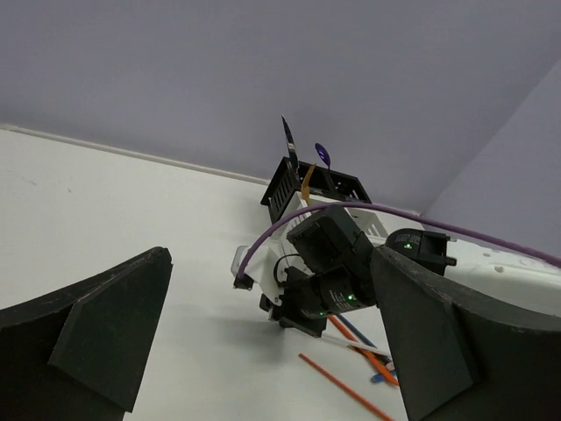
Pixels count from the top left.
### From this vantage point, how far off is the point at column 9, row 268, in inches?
17.1 inches

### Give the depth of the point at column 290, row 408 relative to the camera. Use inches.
17.9 inches

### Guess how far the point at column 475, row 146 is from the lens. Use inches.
38.5 inches

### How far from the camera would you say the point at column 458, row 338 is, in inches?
2.9 inches

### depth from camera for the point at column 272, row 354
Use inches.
19.9 inches

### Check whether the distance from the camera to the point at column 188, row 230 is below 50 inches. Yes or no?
yes

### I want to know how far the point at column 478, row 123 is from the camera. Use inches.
36.2 inches

